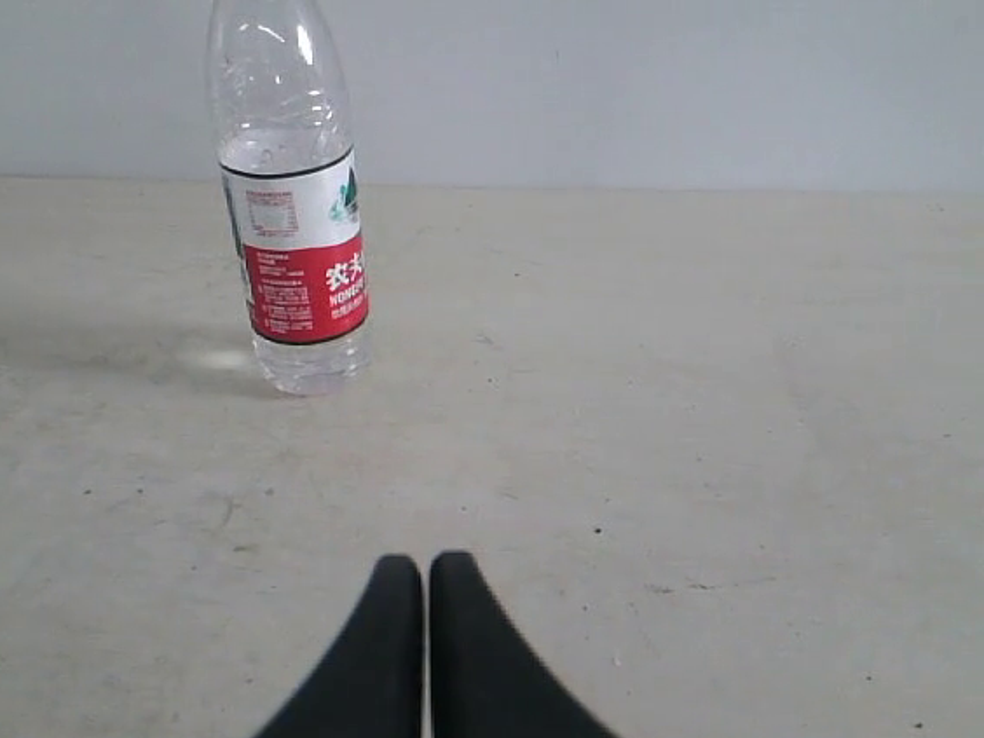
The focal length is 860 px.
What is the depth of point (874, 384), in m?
0.44
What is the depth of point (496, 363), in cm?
46.8
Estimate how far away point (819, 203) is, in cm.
61.9
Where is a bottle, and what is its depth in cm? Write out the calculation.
Pixel: (278, 82)
Opposite edges: (226, 203), (356, 183)
Apparent size = sqrt((356 - 226)**2 + (203 - 183)**2) = 132 px
Physical size ~ 5.9 cm
Depth = focal length * physical size / apparent size = 860 * 5.9 / 132 = 38.4 cm
